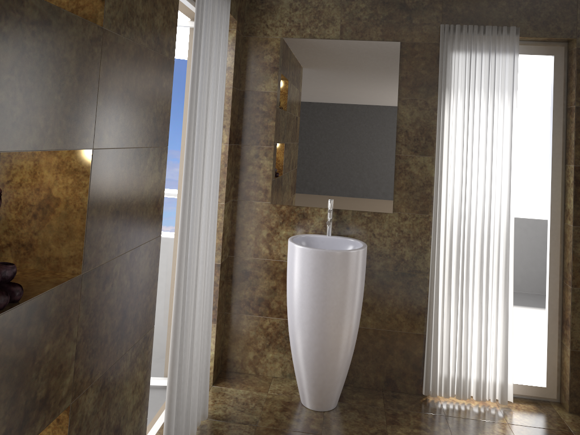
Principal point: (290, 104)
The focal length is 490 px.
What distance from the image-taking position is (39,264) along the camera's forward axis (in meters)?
1.41

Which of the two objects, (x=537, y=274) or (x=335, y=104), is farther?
(x=537, y=274)

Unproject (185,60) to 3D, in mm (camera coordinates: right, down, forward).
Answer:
(-644, -275, 3018)

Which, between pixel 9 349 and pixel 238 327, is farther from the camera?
pixel 238 327

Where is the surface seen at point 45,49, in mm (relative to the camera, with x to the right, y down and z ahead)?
(-589, -133, 1180)

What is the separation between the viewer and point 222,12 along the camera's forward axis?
2.55m

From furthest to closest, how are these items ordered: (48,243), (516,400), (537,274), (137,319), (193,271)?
(537,274), (516,400), (193,271), (137,319), (48,243)

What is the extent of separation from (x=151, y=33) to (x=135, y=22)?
138 mm

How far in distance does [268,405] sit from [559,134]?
2357mm

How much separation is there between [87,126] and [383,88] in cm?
207

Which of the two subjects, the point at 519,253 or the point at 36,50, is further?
the point at 519,253

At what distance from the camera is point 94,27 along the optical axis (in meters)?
1.40

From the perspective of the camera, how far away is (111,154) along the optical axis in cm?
153

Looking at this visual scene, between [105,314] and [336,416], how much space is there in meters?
1.73

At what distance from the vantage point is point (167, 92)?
1.97 metres

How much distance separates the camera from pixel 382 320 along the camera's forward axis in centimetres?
300

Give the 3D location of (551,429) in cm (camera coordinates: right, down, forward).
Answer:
(142, 176, 266)

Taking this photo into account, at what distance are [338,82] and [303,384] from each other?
1.75 m

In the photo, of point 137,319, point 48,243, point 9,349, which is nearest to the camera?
point 9,349

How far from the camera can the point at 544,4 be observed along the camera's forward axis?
3018 mm

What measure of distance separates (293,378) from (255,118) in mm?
1636

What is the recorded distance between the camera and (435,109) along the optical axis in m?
3.05

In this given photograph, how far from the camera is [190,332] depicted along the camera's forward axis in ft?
7.34
